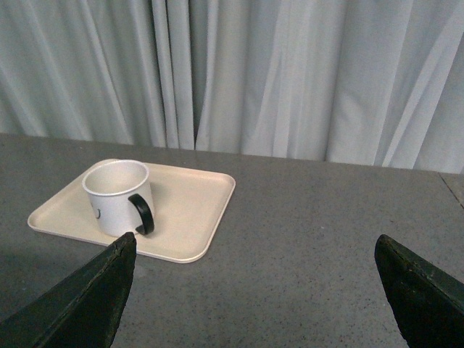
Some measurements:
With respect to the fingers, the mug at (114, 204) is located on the left.
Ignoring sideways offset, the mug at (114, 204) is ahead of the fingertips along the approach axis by 10 inches.
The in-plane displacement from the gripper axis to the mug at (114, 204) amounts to 7 inches to the left and 6 inches down.
